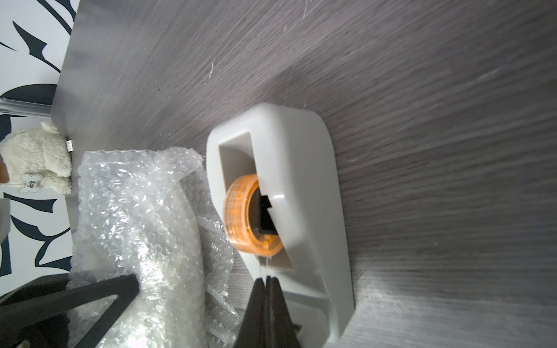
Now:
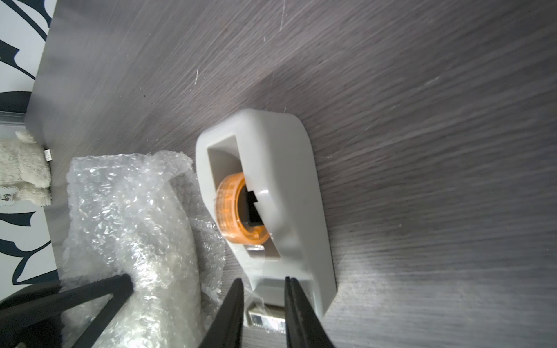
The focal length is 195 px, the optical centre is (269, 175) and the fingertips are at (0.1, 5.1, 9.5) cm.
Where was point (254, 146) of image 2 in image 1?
[270, 145]
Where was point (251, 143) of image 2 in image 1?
[266, 141]
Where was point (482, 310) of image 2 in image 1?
out of view
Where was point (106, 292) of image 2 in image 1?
[111, 292]
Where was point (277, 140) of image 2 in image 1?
[296, 139]
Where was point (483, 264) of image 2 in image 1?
[543, 299]
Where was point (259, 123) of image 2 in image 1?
[276, 120]
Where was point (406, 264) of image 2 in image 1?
[441, 289]
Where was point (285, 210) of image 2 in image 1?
[301, 218]
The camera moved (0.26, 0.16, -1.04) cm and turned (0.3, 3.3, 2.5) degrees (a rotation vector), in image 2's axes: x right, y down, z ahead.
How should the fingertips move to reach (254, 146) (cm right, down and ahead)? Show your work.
Same point in image 1: (270, 145)
Lens distortion: small
Corrected for the turn = (270, 145) rotated by (-0.3, -3.3, -2.5) degrees = (257, 146)
Disparity in x = 257 - 254 = 3 px, too small to triangulate
Depth by eye ≈ 9.4 cm
Right of the camera = (x - centre x) * depth / focal length = (254 - 269) * 9.4 / 195 = -0.7 cm
Down from the camera = (y - centre y) * depth / focal length = (146 - 175) * 9.4 / 195 = -1.4 cm
From the fingertips = (right, down, depth) - fingertips = (-0.7, -1.4, 9.4) - (0.1, 5.1, 9.5) = (-0.8, -6.5, -0.1) cm
Between the fingers? no
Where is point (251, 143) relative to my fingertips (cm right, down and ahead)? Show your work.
Same point in image 1: (266, 141)
Lens distortion: small
Corrected for the turn = (266, 141) rotated by (-0.3, -3.3, -2.5) degrees = (253, 142)
Disparity in x = 253 - 251 = 2 px, too small to triangulate
Depth by eye ≈ 9.5 cm
Right of the camera = (x - centre x) * depth / focal length = (251 - 269) * 9.5 / 195 = -0.9 cm
Down from the camera = (y - centre y) * depth / focal length = (143 - 175) * 9.5 / 195 = -1.6 cm
From the fingertips = (right, down, depth) - fingertips = (-0.9, -1.6, 9.5) - (0.1, 5.1, 9.5) = (-1.0, -6.7, 0.0) cm
Between the fingers? no
